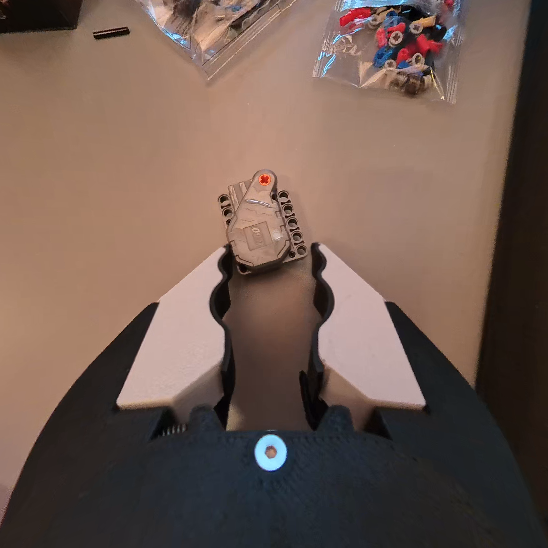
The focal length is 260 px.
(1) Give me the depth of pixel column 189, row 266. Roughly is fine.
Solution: 15 cm
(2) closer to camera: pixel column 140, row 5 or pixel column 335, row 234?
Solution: pixel column 335, row 234
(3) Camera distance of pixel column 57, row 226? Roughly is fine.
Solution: 16 cm
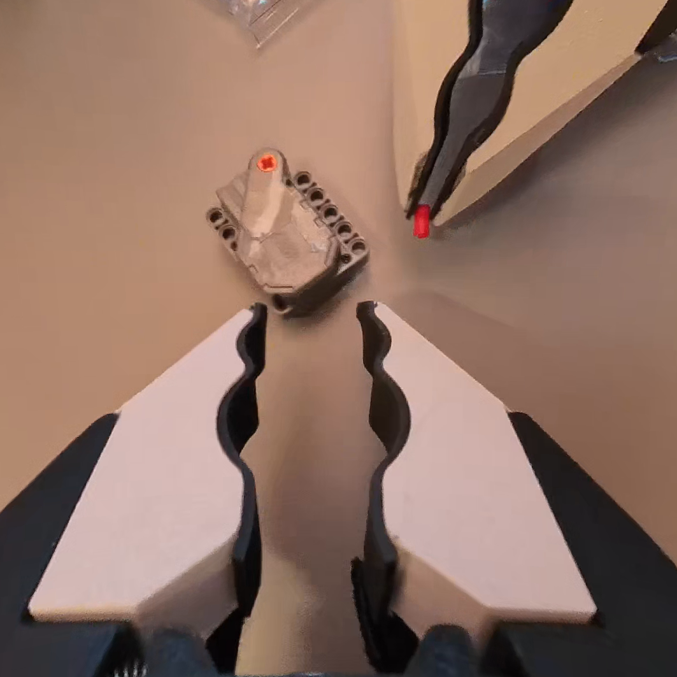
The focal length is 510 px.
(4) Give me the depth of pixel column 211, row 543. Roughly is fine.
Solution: 7 cm
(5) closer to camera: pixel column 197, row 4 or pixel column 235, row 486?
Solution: pixel column 235, row 486
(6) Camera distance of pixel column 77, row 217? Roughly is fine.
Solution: 20 cm
